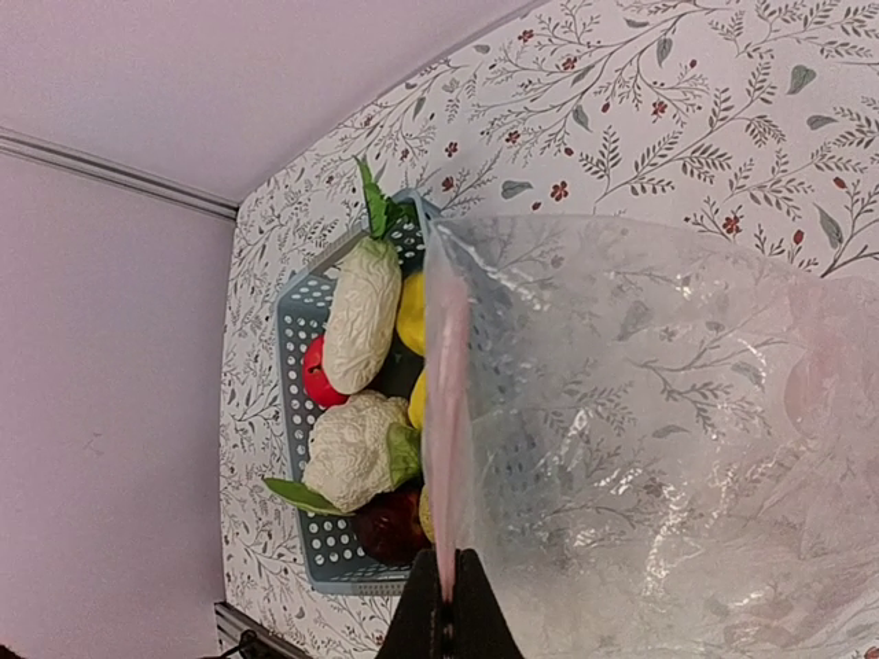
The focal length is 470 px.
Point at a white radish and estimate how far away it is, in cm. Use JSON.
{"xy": [360, 316], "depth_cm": 34.3}
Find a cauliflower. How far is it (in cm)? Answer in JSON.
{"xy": [350, 446], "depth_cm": 33.7}
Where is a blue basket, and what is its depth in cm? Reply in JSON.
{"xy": [295, 343], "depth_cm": 45.9}
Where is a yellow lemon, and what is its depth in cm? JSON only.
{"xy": [409, 309], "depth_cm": 36.4}
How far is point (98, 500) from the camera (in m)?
0.56
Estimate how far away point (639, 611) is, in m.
0.26
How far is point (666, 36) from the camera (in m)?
0.31
